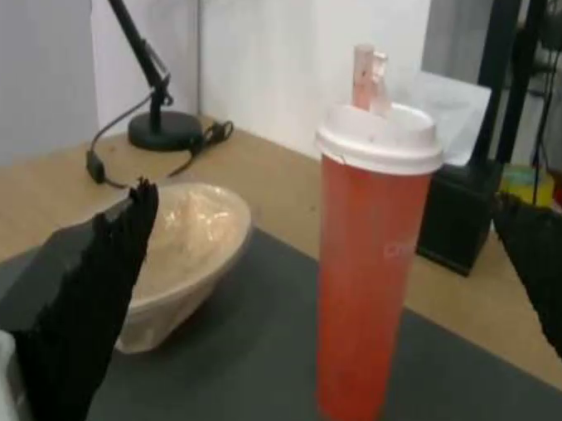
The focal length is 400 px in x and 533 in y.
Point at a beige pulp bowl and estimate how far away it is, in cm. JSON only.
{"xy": [204, 220], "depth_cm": 46.5}
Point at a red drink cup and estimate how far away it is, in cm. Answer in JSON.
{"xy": [380, 160], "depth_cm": 24.5}
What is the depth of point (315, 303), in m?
0.447
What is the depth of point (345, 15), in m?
0.728
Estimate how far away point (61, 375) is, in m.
0.076
